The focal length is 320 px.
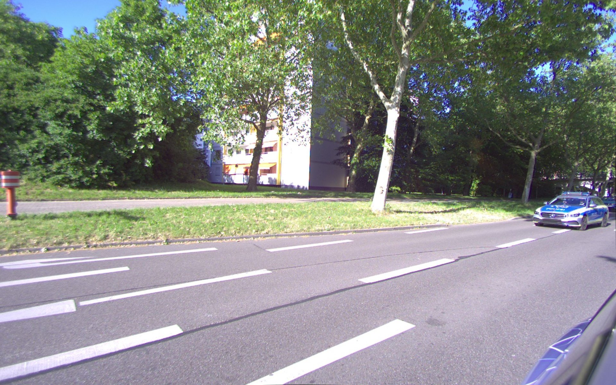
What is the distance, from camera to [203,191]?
59.9 feet

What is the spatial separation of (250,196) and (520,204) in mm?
21497

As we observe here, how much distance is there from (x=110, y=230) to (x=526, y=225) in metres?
16.4

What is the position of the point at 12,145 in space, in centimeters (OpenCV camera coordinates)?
(-1301, -187, 1419)

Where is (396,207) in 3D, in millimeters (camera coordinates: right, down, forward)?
(4922, 927, 16884)

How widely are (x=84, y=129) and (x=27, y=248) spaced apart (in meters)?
10.5

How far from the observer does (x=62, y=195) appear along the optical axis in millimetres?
13421

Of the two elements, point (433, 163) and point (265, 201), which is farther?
point (433, 163)

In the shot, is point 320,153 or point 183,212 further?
point 320,153

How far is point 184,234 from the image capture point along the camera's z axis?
28.2 ft

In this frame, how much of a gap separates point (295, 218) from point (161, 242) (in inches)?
190

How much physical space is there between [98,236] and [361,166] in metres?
26.2

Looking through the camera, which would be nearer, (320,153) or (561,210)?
(561,210)

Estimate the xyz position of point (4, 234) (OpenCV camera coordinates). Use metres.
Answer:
(-6.69, 0.98, 7.13)

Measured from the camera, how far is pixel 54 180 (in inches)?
555

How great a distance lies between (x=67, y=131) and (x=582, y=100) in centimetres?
3236

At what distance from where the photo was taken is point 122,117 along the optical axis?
1620cm

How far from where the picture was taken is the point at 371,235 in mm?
10475

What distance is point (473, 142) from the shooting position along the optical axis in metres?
34.1

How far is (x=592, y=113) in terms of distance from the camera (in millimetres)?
26331

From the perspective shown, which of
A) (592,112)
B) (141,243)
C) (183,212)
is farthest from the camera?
(592,112)

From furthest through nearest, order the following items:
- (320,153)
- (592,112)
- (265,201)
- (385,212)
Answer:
1. (320,153)
2. (592,112)
3. (265,201)
4. (385,212)

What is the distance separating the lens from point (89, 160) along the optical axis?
1552cm
